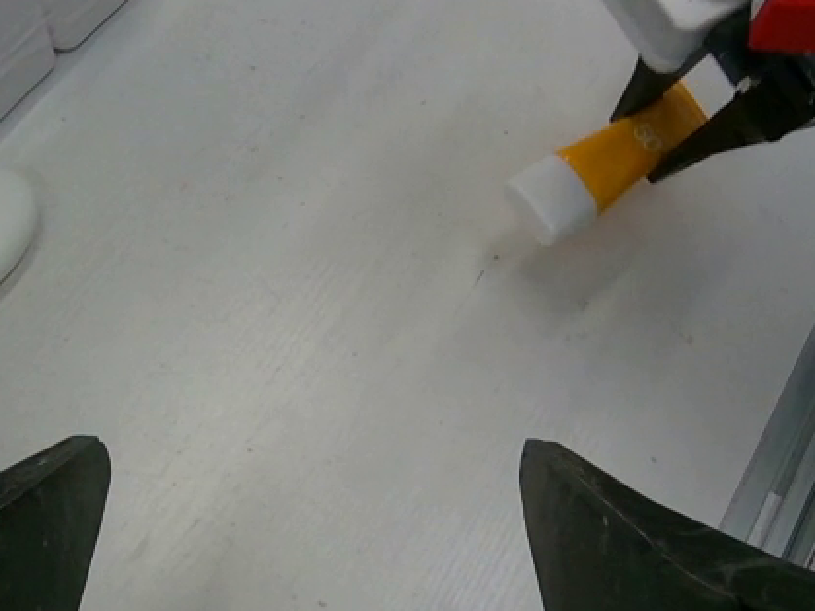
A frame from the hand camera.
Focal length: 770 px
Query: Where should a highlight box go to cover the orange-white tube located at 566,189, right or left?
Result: right
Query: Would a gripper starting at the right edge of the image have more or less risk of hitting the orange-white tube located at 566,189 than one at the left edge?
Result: more
